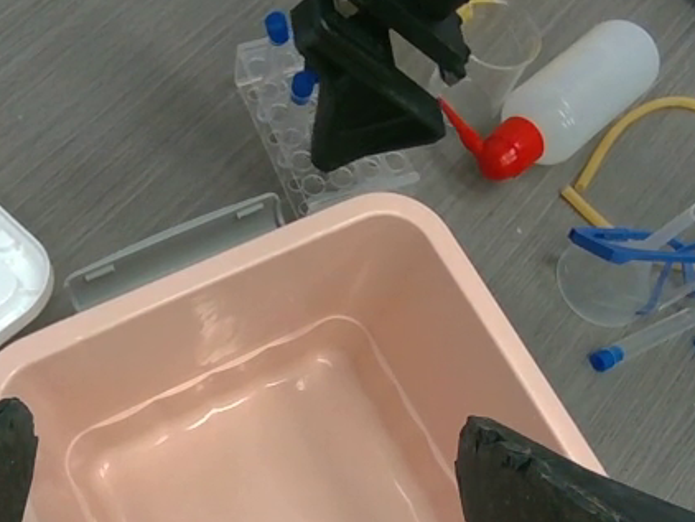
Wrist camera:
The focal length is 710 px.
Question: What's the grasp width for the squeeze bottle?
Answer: 5.5 centimeters

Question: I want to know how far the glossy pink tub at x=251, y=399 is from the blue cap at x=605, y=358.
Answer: 22.5 centimeters

